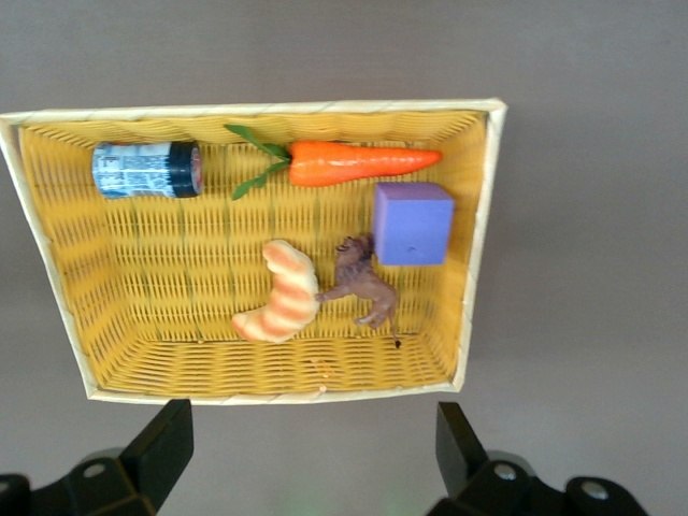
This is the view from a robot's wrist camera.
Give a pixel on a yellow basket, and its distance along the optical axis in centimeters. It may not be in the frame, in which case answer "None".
(478, 247), 37.6 cm
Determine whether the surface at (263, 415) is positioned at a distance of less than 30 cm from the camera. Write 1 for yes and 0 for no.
0
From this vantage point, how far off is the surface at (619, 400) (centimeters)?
56.0
